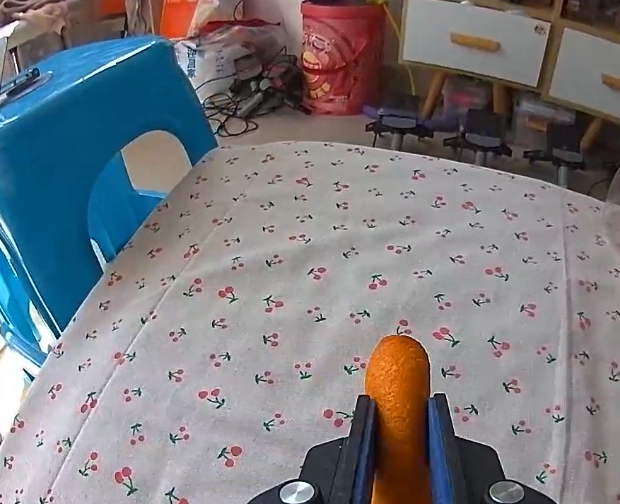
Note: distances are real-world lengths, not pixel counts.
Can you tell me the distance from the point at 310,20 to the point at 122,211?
78.2 cm

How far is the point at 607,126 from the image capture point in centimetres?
94.2

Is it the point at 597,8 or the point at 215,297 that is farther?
the point at 597,8

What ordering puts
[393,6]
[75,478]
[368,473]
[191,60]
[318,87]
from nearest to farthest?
1. [368,473]
2. [75,478]
3. [393,6]
4. [318,87]
5. [191,60]

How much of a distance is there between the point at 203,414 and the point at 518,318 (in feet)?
0.720

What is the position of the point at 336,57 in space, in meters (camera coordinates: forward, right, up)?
(1.178, 0.053, 0.564)

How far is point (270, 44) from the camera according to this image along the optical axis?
1444 millimetres

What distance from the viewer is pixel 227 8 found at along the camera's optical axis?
1345 mm

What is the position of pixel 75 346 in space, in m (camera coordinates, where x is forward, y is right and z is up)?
(0.302, -0.188, -0.066)

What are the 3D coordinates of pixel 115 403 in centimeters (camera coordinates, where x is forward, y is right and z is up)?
(25.4, -13.2, -9.2)

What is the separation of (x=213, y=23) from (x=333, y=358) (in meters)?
1.407

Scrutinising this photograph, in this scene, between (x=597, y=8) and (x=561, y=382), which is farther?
(x=597, y=8)

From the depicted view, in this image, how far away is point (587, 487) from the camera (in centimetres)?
18.0

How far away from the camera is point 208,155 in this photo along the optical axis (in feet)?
1.635

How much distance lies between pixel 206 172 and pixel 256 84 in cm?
99.2

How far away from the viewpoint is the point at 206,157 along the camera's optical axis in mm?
493

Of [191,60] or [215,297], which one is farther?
[191,60]

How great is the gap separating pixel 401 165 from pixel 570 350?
0.826 feet

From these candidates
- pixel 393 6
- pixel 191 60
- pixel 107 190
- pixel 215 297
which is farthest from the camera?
pixel 191 60

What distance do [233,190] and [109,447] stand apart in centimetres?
26.3

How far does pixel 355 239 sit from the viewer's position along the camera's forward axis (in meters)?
0.351

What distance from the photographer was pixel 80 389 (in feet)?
0.872

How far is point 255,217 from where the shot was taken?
1.255 feet
